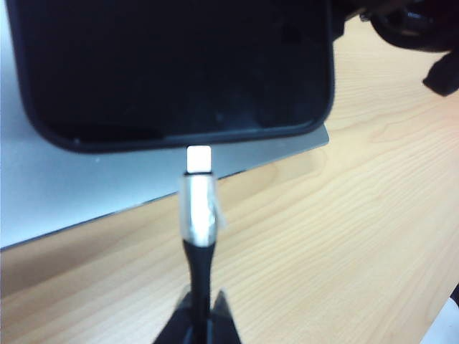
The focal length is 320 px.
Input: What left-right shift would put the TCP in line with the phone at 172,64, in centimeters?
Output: 0.5 centimetres left
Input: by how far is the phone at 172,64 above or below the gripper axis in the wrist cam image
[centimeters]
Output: 6.4 centimetres up
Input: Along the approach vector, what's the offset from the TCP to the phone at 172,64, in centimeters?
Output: 1.3 centimetres
